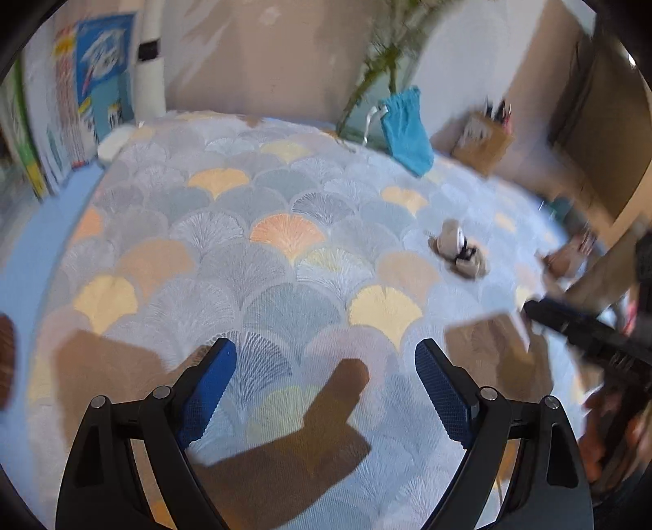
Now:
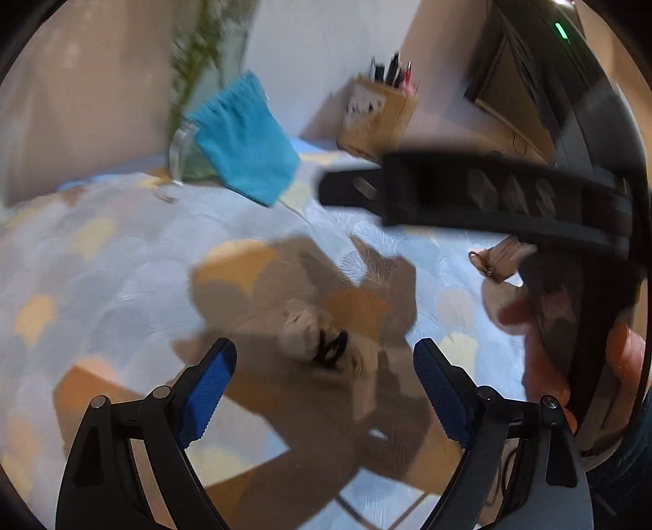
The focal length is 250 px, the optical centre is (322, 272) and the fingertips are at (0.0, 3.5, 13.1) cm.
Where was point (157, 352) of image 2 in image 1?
[357, 226]
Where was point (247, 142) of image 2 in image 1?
[405, 133]
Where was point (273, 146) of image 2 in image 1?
[420, 142]
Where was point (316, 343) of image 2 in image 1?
[461, 244]
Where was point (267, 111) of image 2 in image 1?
[419, 117]
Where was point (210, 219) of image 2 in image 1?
[383, 170]
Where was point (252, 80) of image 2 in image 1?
[418, 93]
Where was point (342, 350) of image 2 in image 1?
[473, 253]
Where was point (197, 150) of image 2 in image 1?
[380, 125]
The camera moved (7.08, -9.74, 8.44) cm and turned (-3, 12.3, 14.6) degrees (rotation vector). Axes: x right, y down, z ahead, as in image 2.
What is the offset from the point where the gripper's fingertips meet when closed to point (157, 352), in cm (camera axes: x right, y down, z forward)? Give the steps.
In image 1: (357, 226)
Lens distortion: too large to triangulate
Depth by eye ≈ 11.8 cm
Right of the camera ≈ -9.7 cm
Down from the camera ≈ 4.7 cm
Offset = (right, down, depth) − fingertips = (-9.7, 4.7, 11.8) − (0.0, 3.5, 13.1) = (-9.7, 1.2, -1.3) cm
Is that point where the fingertips would close? no
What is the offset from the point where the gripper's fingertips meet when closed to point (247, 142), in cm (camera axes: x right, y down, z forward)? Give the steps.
In image 1: (405, 133)
Lens distortion: too large to triangulate
Depth by eye ≈ 20.6 cm
Right of the camera ≈ -7.1 cm
Down from the camera ≈ -12.3 cm
Offset = (right, down, depth) − fingertips = (-7.1, -12.3, 20.6) − (0.0, 3.5, 13.1) = (-7.1, -15.8, 7.5) cm
Is that point where the fingertips would close? no
